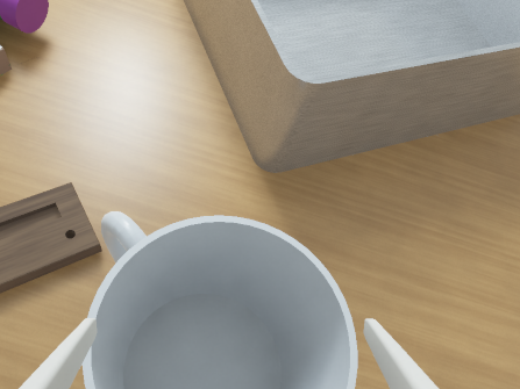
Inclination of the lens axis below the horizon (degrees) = 59
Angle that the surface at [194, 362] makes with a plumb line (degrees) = 90
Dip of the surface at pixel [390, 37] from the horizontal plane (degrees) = 0
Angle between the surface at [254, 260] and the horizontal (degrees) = 87
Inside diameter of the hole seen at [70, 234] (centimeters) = 0.5
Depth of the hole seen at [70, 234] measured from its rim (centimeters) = 0.5
